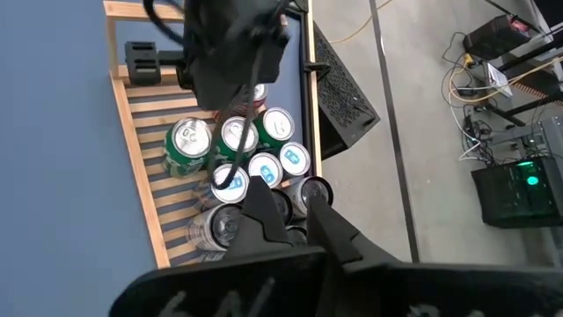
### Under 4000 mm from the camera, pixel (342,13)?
Yes.

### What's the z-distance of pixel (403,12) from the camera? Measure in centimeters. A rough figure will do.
258 cm.

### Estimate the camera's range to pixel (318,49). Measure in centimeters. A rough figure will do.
109 cm.

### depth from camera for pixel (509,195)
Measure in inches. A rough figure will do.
92 in.

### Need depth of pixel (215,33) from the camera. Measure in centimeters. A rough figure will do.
24 cm.

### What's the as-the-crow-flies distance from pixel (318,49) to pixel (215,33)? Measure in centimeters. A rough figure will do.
93 cm.

